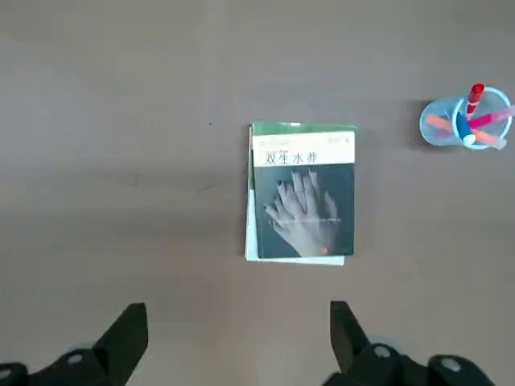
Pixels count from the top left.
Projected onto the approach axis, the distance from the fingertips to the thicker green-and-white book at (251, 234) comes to 15.1 in.
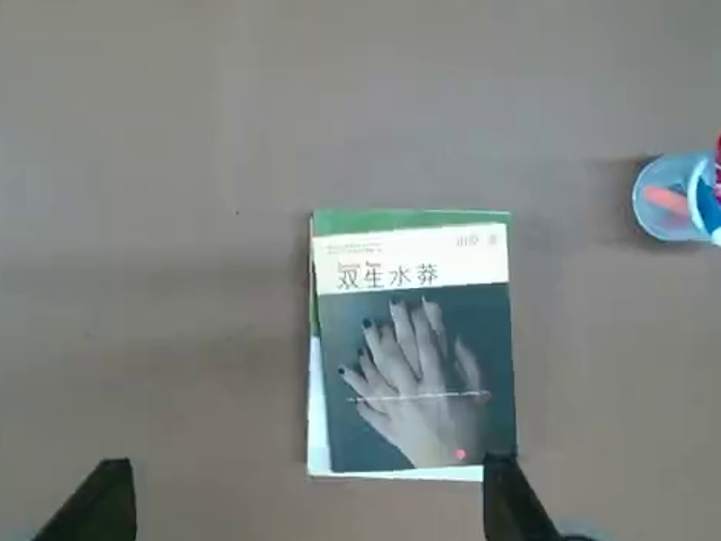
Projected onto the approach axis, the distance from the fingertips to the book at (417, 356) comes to 13.9 in.
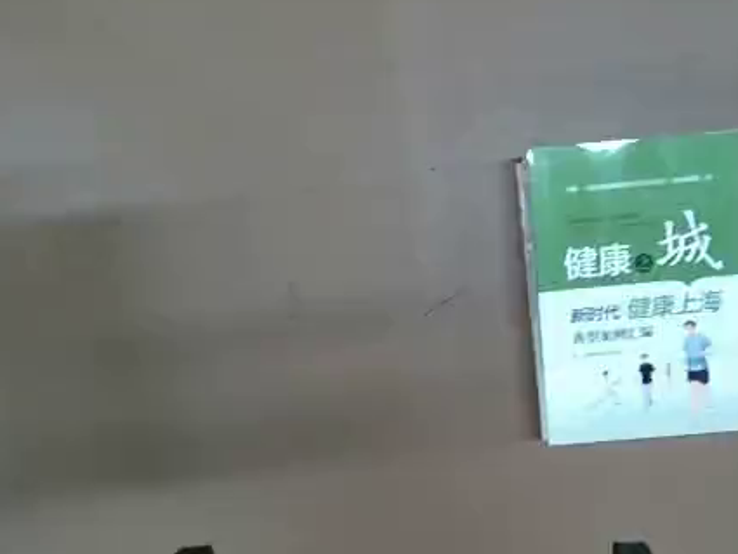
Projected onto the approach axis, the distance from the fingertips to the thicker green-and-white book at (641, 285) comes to 15.2 in.
